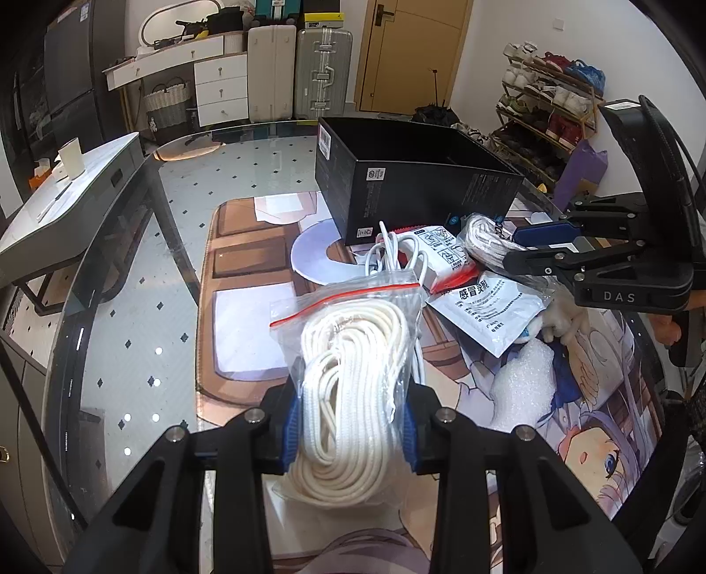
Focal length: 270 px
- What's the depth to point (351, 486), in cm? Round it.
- 8 cm
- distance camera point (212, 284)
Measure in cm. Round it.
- 18 cm
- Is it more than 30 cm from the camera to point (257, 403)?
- no
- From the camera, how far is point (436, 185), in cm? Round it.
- 19 cm
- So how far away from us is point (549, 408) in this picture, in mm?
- 120 mm
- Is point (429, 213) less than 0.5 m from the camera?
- yes
